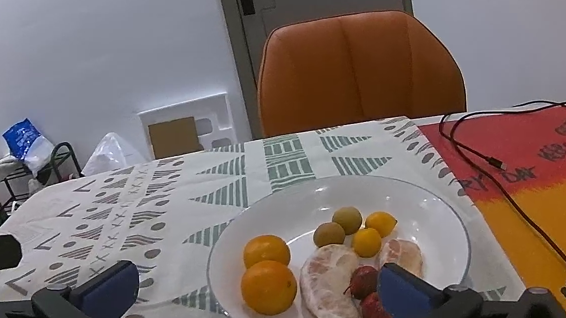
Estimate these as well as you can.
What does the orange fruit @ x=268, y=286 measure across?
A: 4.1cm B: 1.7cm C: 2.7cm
A
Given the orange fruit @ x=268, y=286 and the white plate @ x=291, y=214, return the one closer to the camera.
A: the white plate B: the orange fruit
B
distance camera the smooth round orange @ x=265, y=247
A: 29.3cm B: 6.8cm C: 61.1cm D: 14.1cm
A
